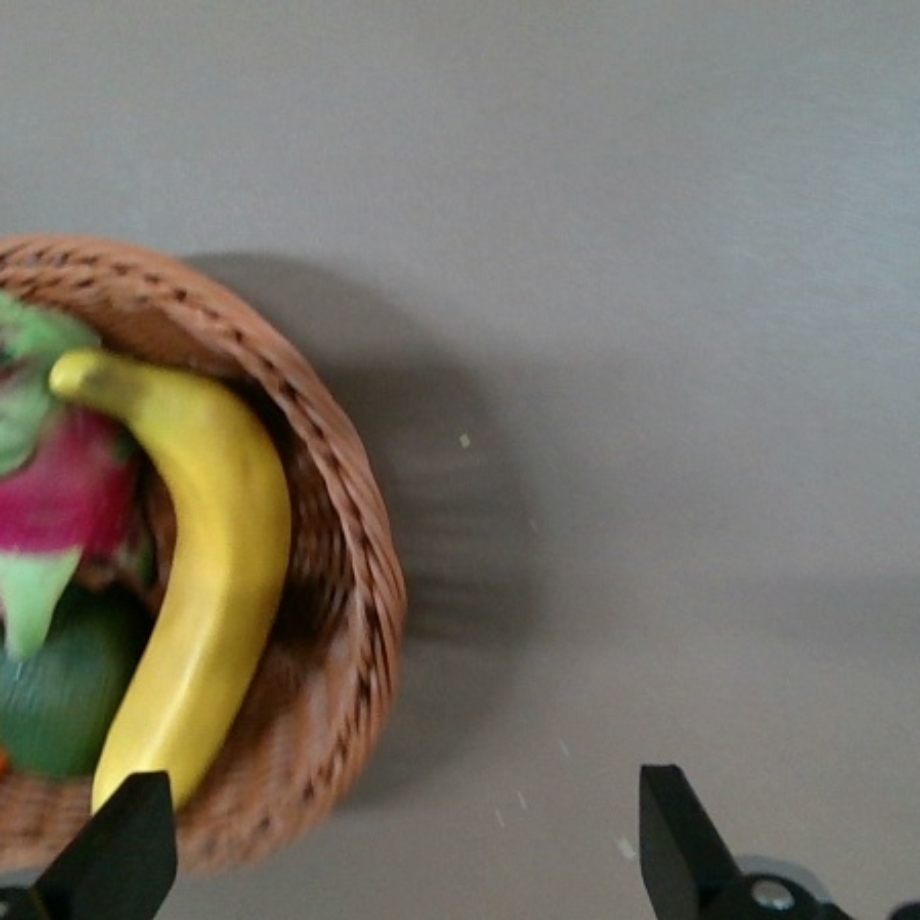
how much up/down does the arm need to go, in the gripper frame, to face the banana near <212, 449> straight on
Report lengths in mm. Use a full sentence.
The TCP, moving up or down in the tool frame to center on the banana near <212, 449>, needs to go 63mm up.
Align with the banana near <212, 449>: left or right? Use a full sentence.
Relative to my fingers, the banana near <212, 449> is on my left.
What's the straight-line gap from fingertip to the basket near <302, 738>, in mm? Use a full sentence.
Measured at the fingertips, my distance to the basket near <302, 738> is 148mm.
Along the tool's pointing axis, how far past the tip is the banana near <212, 449>, in mm? Use a full sentence.
The approach depth from the fingertips to the banana near <212, 449> is about 114mm.
